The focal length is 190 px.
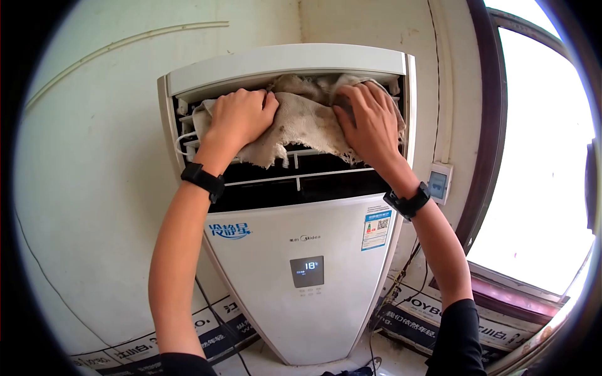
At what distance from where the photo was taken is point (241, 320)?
883mm

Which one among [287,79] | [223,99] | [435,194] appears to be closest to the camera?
[223,99]

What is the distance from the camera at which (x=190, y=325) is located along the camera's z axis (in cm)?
16.4

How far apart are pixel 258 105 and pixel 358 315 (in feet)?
2.381

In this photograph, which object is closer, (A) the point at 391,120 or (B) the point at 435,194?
(A) the point at 391,120

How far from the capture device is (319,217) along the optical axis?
1.219 ft

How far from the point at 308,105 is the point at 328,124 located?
44 mm

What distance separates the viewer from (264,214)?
14.15 inches

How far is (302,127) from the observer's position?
0.267m

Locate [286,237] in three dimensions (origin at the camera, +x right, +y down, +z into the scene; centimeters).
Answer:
(-3.8, 10.4, 38.4)

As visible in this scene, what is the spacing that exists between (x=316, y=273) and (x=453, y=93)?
0.666m

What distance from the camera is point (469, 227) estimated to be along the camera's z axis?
49.9 cm

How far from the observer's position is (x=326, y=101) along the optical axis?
0.294 metres

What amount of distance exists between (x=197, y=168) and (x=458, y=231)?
2.622ft

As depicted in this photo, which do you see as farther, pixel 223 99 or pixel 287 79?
pixel 287 79

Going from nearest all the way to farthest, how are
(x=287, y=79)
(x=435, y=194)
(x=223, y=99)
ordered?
1. (x=223, y=99)
2. (x=287, y=79)
3. (x=435, y=194)

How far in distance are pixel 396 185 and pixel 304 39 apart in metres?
0.858

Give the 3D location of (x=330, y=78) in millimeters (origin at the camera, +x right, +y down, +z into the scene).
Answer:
(43, -180, 282)

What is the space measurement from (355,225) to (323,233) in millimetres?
70

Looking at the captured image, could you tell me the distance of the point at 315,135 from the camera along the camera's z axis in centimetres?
27.4

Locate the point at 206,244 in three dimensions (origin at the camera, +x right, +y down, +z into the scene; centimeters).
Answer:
(-22.3, 13.3, 38.3)

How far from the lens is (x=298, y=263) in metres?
0.420
